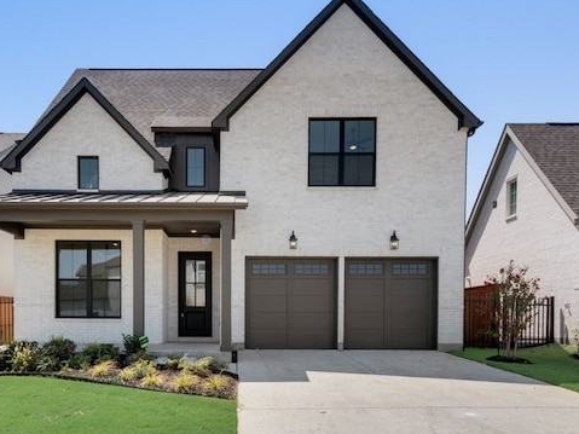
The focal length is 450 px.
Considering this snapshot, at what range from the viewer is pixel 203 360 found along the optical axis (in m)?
9.06

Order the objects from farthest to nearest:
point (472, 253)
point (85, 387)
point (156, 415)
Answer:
point (472, 253) > point (85, 387) > point (156, 415)

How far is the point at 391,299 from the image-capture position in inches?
500

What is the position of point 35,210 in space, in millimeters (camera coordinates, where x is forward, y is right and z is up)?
(10610, -6173, 146)

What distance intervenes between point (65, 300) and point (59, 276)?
2.29 feet

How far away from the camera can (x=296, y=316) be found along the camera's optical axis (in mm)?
12451

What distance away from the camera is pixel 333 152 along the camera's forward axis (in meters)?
12.5

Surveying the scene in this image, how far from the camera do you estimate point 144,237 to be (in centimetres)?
1174

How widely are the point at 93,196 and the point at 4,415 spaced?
21.6 feet

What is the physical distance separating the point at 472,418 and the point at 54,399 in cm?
624

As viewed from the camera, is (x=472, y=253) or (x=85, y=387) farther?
(x=472, y=253)

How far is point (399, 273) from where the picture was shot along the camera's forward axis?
12.7 meters

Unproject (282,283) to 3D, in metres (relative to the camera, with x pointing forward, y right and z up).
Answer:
(12.45, -0.22, -1.81)

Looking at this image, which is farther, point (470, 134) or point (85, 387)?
point (470, 134)

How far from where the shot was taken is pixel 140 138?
1207 centimetres

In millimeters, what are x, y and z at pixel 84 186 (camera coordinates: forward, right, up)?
(12237, -5724, 841)

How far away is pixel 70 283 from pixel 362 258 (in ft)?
26.6

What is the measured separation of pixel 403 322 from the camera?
1272 centimetres

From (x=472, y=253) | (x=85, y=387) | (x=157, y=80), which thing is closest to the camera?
(x=85, y=387)

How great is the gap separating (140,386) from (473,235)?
17.7 meters

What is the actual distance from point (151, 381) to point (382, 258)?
705cm

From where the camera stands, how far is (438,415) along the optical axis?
22.7 ft
